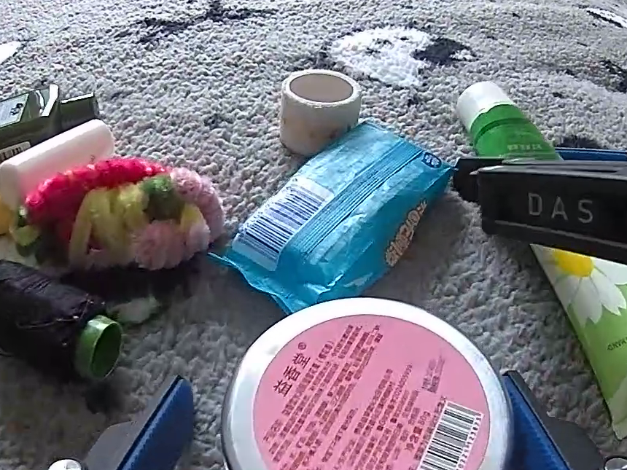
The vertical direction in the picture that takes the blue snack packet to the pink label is down.
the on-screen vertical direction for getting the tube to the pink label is down
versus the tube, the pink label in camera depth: closer
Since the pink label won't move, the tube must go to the left in the image to meet it.
